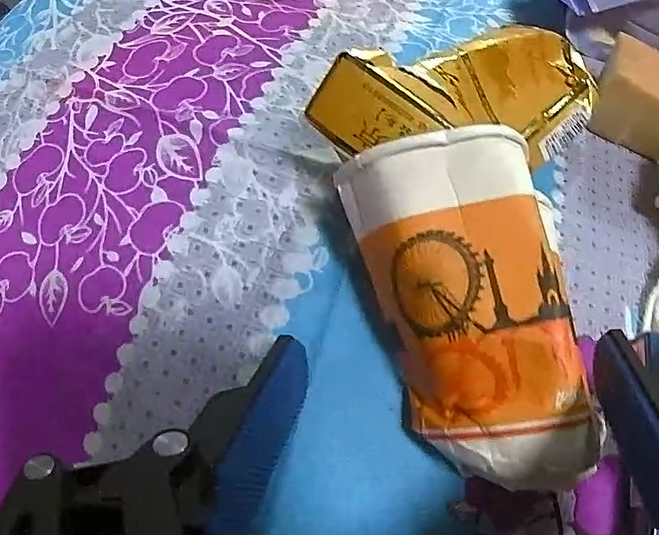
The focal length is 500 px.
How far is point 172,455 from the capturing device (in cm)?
7.8

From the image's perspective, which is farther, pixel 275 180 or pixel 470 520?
pixel 275 180

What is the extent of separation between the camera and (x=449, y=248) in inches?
4.31

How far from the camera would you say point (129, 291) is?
0.440 feet

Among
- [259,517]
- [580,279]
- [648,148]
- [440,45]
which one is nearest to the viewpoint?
[259,517]

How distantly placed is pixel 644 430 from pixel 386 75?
0.107 metres

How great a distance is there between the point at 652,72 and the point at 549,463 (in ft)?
0.507

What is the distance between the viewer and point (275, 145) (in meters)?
0.160

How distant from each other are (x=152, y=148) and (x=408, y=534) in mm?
138

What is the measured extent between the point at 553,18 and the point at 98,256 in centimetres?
23.4

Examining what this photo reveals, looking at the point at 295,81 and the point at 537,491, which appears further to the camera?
the point at 295,81

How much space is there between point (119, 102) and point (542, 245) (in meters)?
0.151

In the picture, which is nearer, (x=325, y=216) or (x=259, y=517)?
(x=259, y=517)

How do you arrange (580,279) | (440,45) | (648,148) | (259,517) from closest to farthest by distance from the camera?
(259,517)
(580,279)
(648,148)
(440,45)

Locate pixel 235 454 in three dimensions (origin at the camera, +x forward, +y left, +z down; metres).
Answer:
(0.082, 0.018, 0.033)

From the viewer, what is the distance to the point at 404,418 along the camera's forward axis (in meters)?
0.123

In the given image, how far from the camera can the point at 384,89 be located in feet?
0.410

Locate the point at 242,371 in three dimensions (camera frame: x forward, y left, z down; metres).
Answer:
(0.127, 0.024, 0.027)

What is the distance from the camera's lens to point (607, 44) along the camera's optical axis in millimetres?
188

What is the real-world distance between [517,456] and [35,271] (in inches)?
5.69

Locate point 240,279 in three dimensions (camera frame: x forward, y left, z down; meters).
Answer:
(0.138, 0.025, 0.004)

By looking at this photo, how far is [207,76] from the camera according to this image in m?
0.173

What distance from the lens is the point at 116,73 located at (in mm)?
172
